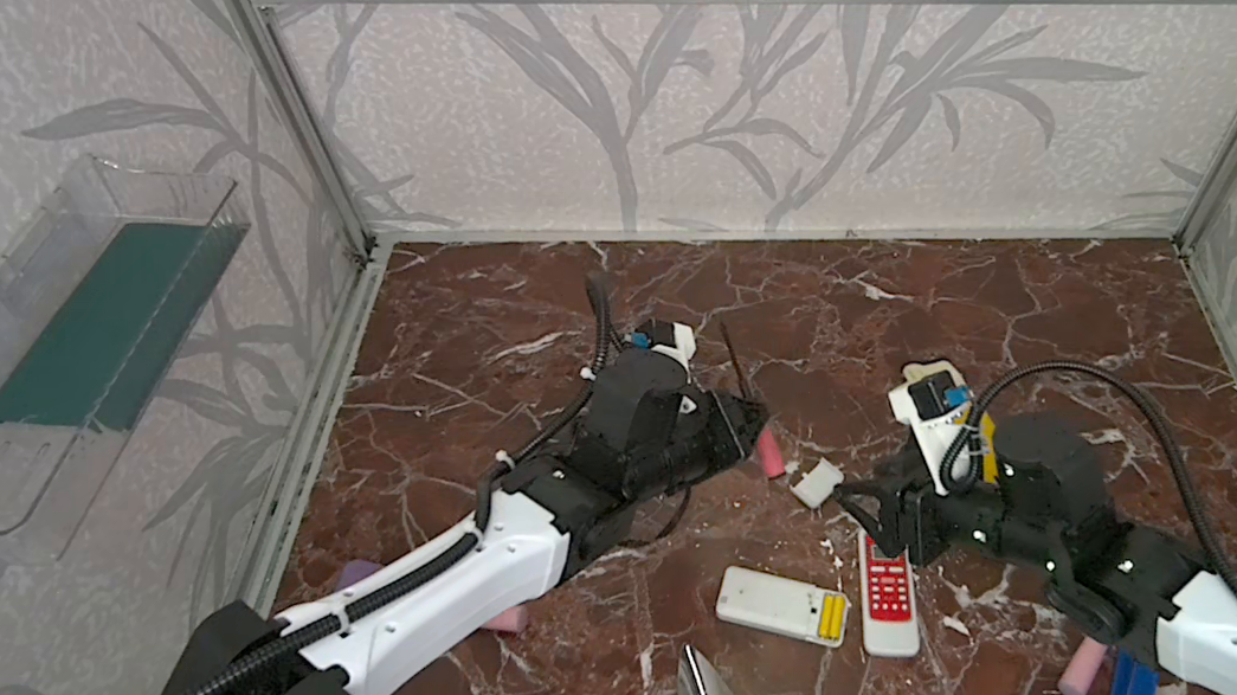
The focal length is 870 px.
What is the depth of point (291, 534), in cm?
97.6
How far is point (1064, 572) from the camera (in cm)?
61.3
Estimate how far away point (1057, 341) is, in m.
1.143
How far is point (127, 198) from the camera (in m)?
0.812
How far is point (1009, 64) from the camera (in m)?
1.083
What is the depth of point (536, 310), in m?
1.171
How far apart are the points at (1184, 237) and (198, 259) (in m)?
1.230
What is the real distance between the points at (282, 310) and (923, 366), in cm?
81.5
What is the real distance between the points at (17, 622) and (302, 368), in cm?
48.3
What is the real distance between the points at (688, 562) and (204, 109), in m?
0.718
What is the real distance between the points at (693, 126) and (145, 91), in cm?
60.4
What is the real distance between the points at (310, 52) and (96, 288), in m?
0.420
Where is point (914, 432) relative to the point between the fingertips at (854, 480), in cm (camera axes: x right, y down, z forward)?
3.8, -5.4, -8.4
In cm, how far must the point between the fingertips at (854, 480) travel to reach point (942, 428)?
12.1
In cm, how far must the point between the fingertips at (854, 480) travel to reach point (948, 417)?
13.3
